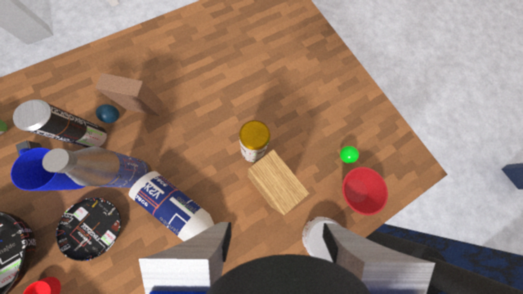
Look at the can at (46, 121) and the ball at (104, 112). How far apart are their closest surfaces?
0.4 inches
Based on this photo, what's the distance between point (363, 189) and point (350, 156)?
3.4 inches
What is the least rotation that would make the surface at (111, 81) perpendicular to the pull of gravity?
0°
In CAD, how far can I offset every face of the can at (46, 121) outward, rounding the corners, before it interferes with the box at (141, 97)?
2.5 inches
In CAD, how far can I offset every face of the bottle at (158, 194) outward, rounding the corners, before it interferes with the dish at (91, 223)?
1.7 inches
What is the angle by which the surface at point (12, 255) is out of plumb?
90°
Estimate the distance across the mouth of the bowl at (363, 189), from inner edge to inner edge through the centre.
3.6 inches
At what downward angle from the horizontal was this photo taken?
76°
